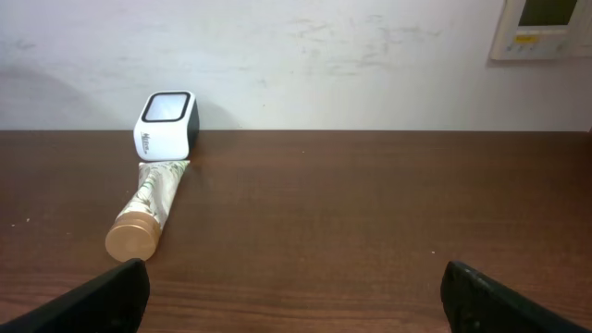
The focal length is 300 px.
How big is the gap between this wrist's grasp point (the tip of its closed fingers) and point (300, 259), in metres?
0.239

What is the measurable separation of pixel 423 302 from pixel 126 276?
272 mm

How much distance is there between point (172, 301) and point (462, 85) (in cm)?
59.5

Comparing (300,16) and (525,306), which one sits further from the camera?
(300,16)

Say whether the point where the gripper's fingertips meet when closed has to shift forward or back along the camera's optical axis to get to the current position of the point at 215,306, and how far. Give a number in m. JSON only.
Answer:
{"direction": "forward", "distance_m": 0.181}

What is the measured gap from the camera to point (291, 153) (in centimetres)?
54.2

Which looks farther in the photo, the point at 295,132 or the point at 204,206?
the point at 295,132

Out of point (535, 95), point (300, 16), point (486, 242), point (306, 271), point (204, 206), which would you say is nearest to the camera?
point (306, 271)

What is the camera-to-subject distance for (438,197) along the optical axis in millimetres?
417

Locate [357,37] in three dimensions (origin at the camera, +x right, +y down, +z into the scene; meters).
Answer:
(0.116, -0.230, 0.539)

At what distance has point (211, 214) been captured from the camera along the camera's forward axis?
394mm

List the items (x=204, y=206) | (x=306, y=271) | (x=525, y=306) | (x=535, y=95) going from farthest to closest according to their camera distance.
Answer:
(x=535, y=95), (x=204, y=206), (x=306, y=271), (x=525, y=306)

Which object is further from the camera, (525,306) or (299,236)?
(299,236)

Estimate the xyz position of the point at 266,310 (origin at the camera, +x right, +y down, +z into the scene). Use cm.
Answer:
(-2.4, 13.2, 27.2)

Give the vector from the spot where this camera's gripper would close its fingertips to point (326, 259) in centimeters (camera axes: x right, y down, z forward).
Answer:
(3.6, 6.7, 22.9)

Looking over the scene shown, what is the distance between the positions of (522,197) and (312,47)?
41.0 cm

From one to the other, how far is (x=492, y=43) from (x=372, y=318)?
1.727 ft

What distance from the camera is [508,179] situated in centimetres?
45.5

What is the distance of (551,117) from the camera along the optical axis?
0.592m

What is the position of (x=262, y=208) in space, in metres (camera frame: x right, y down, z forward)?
(-0.042, 0.058, 0.402)

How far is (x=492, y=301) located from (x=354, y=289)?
236mm

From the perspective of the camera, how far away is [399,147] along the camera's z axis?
55.5cm

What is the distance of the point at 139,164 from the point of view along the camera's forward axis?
0.516m

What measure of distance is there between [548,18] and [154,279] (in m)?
0.698

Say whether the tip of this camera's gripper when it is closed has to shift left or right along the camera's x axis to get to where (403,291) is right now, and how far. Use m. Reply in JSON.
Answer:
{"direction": "right", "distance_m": 0.106}

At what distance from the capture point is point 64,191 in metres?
0.445

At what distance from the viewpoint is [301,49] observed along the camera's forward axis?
21.80 inches
